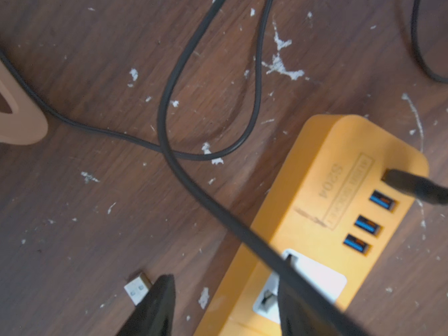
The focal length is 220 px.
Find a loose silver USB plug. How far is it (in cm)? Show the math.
Position in the image: (138, 289)
Edges: (129, 296), (149, 279)
Size in the image = sqrt((149 - 129)^2 + (296 - 279)^2) = 26 px
Physical size: about 1.5 cm
Distance = focal length * physical size / size in the image = 220 * 1.5 / 26 = 12.7 cm
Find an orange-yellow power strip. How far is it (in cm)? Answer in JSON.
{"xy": [319, 178], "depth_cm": 10.5}
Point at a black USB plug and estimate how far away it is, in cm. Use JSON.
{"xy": [407, 184], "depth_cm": 9.2}
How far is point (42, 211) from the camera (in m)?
0.129
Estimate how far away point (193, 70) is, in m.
0.128
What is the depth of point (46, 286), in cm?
13.2
